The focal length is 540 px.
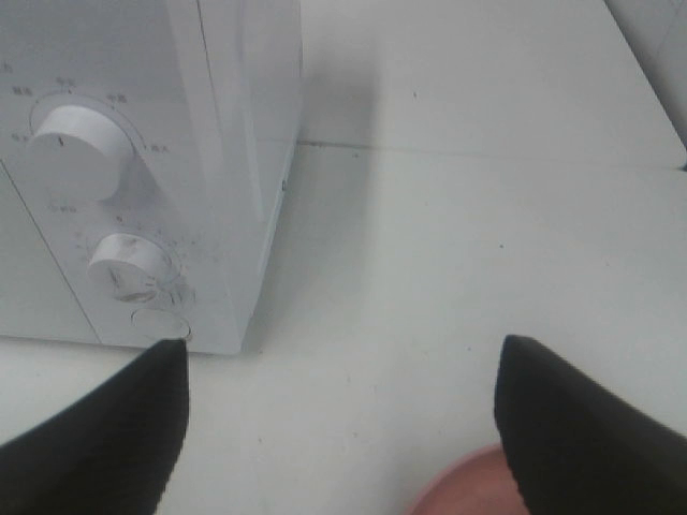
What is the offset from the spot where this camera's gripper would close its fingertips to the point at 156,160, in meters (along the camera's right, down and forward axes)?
(-0.083, -0.065, 0.118)

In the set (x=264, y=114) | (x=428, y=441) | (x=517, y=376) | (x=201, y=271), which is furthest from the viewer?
(x=264, y=114)

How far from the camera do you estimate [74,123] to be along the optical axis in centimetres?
21.6

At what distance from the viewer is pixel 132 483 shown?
0.090 m

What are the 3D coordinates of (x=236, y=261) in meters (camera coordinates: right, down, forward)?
(-0.063, 0.015, 0.318)

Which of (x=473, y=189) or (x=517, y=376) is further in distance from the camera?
(x=473, y=189)

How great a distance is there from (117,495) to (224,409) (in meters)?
0.272

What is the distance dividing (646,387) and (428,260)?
17.2 centimetres

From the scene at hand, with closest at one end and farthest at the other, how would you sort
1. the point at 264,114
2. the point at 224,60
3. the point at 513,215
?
1. the point at 224,60
2. the point at 264,114
3. the point at 513,215

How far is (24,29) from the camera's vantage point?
20.0 cm

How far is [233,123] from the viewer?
0.286 m

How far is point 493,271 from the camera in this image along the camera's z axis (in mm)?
427

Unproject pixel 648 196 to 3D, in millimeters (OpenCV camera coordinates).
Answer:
(279, -36, 494)

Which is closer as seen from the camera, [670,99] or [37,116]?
[37,116]

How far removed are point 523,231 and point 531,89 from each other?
233 millimetres

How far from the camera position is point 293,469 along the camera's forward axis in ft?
1.045

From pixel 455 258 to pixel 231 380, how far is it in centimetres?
20.0

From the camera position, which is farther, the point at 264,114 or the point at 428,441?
the point at 264,114

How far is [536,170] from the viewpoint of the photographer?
51.6cm

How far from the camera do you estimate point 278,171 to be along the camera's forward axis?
43.2cm

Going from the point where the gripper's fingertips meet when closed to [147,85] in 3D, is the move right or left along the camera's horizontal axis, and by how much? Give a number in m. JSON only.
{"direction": "left", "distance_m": 0.077}

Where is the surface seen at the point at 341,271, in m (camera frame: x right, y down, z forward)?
(-0.001, 0.028, 0.424)

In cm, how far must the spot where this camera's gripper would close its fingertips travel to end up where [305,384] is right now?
24.7

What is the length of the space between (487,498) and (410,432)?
0.057m

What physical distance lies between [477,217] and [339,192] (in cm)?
12.4

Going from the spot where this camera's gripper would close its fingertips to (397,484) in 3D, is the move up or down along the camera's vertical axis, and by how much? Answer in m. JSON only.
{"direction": "down", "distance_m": 0.113}

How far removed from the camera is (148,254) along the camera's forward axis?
0.273 meters
